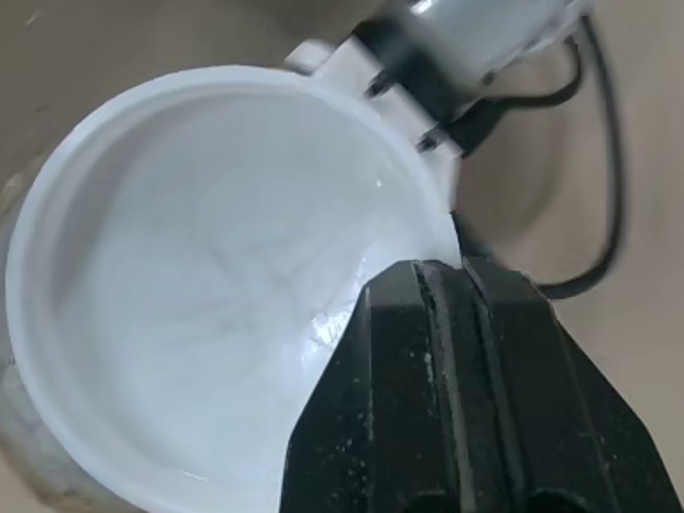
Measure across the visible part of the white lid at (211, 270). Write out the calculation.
Real size ≈ 6.4 cm
Edges: (79, 463), (335, 92)
Size in pixels = √((335 - 79)² + (463 - 92)²) = 451 px
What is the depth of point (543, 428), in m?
0.062
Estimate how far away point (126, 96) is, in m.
0.098
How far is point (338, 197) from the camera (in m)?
0.113
